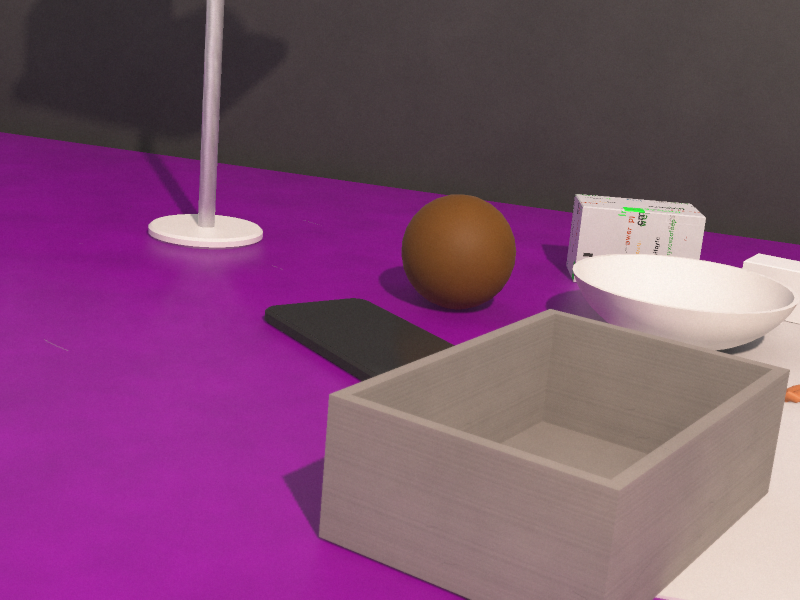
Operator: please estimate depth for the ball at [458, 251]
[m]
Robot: About 0.739 m
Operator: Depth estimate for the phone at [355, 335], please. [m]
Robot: About 0.682 m
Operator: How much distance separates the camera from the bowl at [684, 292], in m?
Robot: About 0.804 m
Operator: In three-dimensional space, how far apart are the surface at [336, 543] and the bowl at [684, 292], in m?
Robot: About 0.419 m
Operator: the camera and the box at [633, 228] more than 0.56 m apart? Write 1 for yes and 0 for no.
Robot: 1
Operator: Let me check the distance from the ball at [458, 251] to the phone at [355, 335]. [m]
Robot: About 0.097 m
